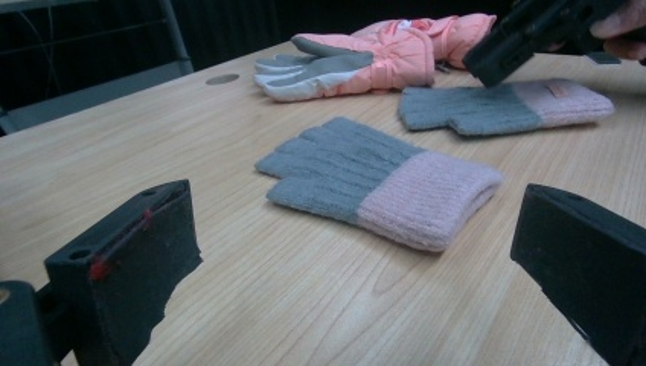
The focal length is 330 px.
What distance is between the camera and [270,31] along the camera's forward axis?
1.610 metres

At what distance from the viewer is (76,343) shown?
0.061m

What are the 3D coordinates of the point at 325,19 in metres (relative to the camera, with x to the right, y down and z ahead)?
(0.009, -0.685, 1.374)

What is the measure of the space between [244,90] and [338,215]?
0.988 feet

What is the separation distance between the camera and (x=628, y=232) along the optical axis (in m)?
0.062

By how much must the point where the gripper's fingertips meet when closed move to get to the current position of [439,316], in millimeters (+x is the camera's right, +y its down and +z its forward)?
(41, 50, 28)

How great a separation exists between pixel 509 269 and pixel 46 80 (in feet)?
5.672

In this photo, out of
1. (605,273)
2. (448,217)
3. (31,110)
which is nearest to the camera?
(605,273)

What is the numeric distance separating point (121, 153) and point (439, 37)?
14.55 inches

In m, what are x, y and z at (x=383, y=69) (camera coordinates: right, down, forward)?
(0.063, -0.119, 0.344)

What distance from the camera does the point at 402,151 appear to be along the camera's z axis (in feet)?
0.775

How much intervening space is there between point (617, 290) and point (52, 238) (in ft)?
0.920

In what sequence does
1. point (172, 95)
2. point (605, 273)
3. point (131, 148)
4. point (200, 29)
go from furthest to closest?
1. point (200, 29)
2. point (172, 95)
3. point (131, 148)
4. point (605, 273)

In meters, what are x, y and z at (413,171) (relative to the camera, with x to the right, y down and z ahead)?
(0.056, -0.007, 0.204)

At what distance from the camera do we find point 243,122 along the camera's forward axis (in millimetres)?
344

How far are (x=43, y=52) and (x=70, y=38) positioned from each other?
111 millimetres

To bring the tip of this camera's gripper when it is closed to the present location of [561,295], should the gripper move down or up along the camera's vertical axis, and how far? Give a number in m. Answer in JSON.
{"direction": "down", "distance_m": 0.017}

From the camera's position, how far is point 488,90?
1.014 ft

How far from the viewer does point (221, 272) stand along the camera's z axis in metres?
0.177

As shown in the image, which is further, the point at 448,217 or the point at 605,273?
the point at 448,217

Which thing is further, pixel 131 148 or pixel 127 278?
pixel 131 148

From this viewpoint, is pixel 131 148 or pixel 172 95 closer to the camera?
pixel 131 148

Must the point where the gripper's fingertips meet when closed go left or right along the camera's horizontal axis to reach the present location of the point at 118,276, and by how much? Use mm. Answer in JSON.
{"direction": "left", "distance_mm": 50}

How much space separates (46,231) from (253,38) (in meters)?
1.691

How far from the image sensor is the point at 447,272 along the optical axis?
161 mm

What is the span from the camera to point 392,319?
0.143m

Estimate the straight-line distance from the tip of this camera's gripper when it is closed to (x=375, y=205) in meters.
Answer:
0.073
